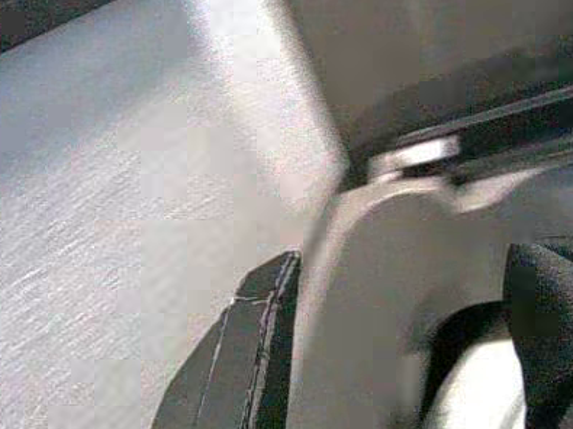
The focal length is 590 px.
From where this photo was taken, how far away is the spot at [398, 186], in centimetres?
31.8 centimetres

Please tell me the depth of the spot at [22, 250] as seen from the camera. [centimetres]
37.5 centimetres

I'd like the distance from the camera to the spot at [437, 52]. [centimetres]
30.1 centimetres

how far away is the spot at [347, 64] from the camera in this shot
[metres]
0.316 metres

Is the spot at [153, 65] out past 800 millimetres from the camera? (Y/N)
N

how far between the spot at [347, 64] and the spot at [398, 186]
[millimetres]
72 millimetres

